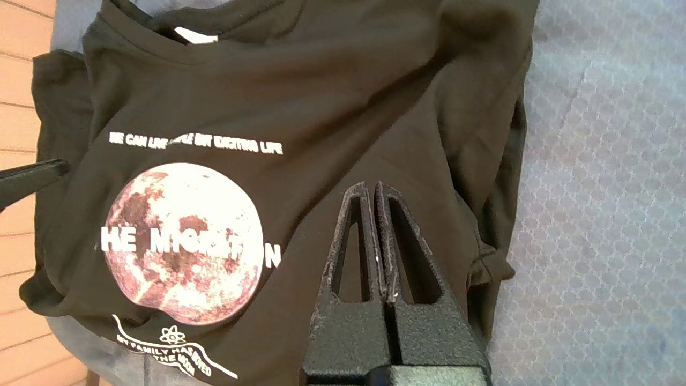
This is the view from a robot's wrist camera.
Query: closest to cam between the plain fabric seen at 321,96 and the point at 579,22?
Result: It looks like the point at 579,22 is nearer.
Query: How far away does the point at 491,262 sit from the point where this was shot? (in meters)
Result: The camera is 0.163 m from the point at 491,262.
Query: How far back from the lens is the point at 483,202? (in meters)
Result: It's roughly 0.191 m from the lens.
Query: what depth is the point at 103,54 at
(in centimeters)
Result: Approximately 29.4 cm.
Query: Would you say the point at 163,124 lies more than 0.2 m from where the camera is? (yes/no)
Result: Yes.
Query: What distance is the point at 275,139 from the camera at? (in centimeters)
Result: Maybe 24.0 cm.
